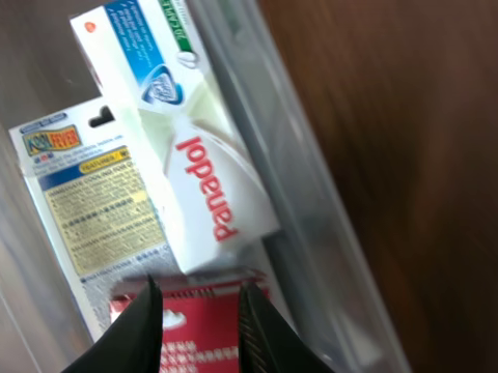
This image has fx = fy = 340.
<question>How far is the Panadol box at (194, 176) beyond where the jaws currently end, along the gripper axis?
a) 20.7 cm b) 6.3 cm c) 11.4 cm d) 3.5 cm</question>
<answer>b) 6.3 cm</answer>
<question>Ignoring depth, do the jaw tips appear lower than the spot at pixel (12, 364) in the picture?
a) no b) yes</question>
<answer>a) no</answer>
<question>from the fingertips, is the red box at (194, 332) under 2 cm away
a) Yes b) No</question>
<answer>b) No</answer>
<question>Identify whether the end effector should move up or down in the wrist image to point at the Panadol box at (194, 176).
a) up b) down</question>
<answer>a) up</answer>
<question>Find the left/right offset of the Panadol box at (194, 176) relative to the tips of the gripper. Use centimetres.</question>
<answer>Left 0.3 cm</answer>
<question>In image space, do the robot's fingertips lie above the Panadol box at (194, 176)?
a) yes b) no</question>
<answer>b) no</answer>
